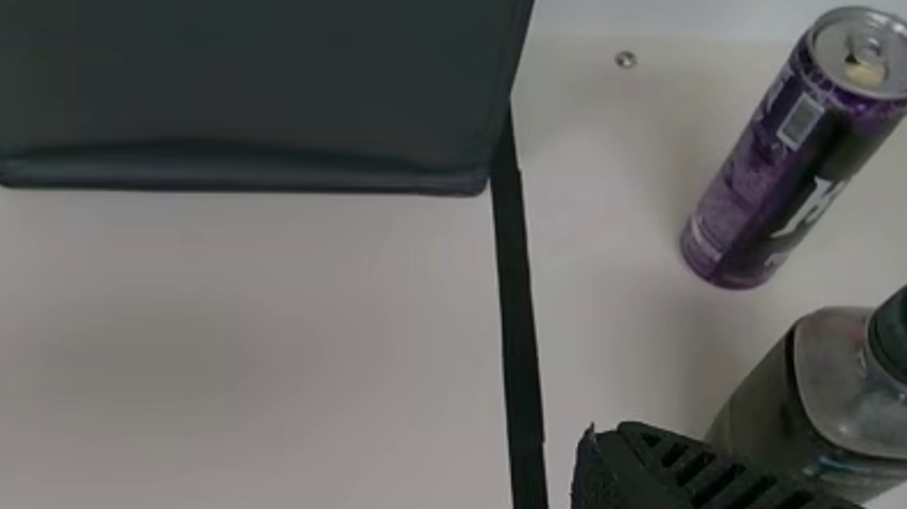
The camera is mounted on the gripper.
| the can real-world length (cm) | 15.5 |
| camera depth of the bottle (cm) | 34.2 |
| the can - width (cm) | 5.4 |
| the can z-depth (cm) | 38.9 |
